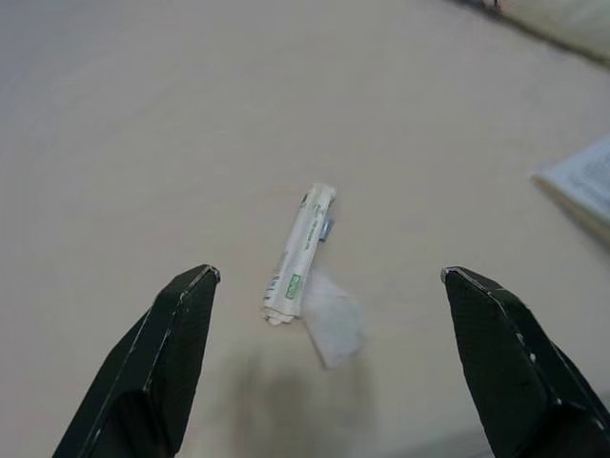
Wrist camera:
- front-most of the surface at (311, 216), the surface at (271, 346): the surface at (271, 346)
- spatial distance the white paper wrapper at (300, 252) to the surface at (311, 216): 4 cm
- measured depth of the white paper wrapper at (300, 252): 39 cm
- Euclidean the surface at (416, 439)–the surface at (375, 408): 4 cm
- farther of the surface at (517, 103) and the surface at (314, 403): the surface at (517, 103)
